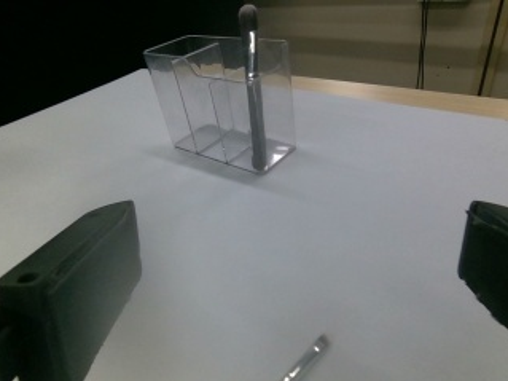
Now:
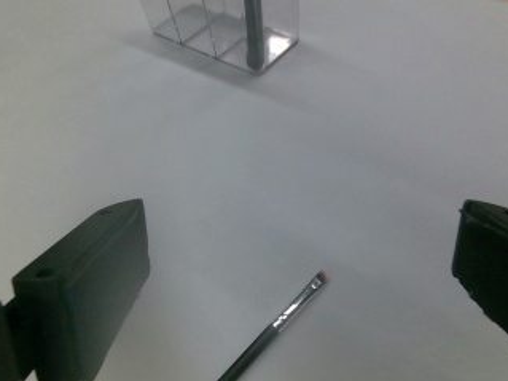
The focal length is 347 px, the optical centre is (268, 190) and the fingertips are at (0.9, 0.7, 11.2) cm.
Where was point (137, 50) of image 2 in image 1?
[160, 159]
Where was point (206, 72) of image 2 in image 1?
[218, 174]
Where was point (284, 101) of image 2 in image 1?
[285, 193]
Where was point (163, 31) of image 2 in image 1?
[183, 144]
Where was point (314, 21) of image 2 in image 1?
[308, 134]
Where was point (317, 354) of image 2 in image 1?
out of view
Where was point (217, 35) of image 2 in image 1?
[228, 146]
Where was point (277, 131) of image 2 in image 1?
[279, 217]
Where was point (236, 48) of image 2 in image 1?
[243, 155]
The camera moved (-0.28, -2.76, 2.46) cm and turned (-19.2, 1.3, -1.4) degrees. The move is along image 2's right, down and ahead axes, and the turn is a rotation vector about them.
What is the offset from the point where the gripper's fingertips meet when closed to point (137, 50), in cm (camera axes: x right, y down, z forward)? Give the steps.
Same point in image 1: (160, 159)
Lens distortion: small, but the point shifts too little to triangulate reliably
Estimated depth ≈ 29.9 cm
Right of the camera = (x − centre x) × depth ÷ focal length = (137 − 268) × 29.9 ÷ 347 = -11.3 cm
Down from the camera = (y − centre y) × depth ÷ focal length = (50 − 190) × 29.9 ÷ 347 = -12.1 cm
From the fingertips = (right, down, depth) − fingertips = (-11.3, -12.1, 29.9) − (0.9, 0.7, 11.2) = (-12.2, -12.8, 18.7) cm
Between the fingers? no
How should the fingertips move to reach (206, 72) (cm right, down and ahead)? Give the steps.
Same point in image 1: (218, 174)
Lens distortion: small
Without the rotation = (218, 174) rotated by (19.2, -1.3, 1.4) degrees = (208, 49)
Shift in y = 49 − 72 = -23 px
Pixels from centre = 49 − 190 = -141 px
Depth = (focal length × move down − pixels from centre × move ahead) ÷ shift = (347 × (-2.76) − (-141) × 2.46) ÷ (-23) = (-957.72 − (-346.86)) ÷ (-23) = -610.86 ÷ (-23) = 26.6 cm
Right of the camera = (x − centre x) × depth ÷ focal length = (206 − 268) × 26.6 ÷ 347 = -4.8 cm
Down from the camera = (y − centre y) × depth ÷ focal length = (72 − 190) × 26.6 ÷ 347 = -9.0 cm
From the fingertips = (right, down, depth) − fingertips = (-4.8, -9.0, 26.6) − (0.9, 0.7, 11.2) = (-5.7, -9.7, 15.4) cm
Between the fingers? no
